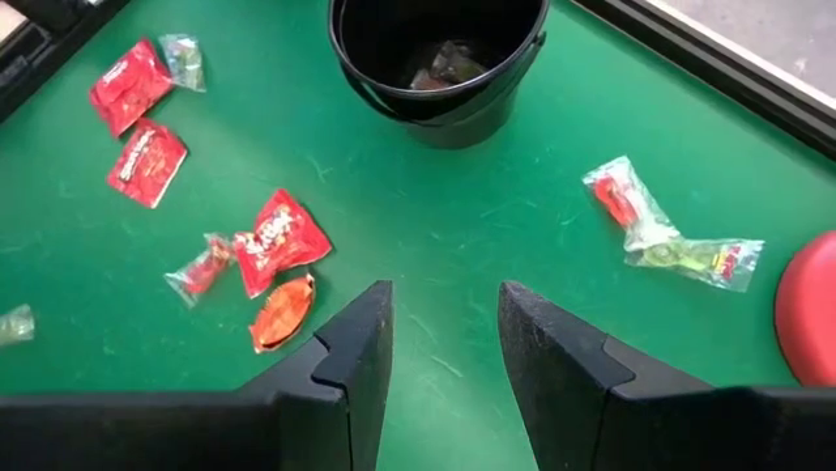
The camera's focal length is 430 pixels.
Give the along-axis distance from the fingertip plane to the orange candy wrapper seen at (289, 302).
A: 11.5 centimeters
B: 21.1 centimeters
B: 21.1 centimeters
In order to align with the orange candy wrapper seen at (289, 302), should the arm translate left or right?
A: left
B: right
A: left
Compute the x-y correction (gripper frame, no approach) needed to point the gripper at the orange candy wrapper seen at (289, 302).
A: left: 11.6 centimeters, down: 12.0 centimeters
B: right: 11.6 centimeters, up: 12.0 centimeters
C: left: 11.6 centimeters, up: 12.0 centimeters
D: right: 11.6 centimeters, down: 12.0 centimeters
A: left: 11.6 centimeters, down: 12.0 centimeters
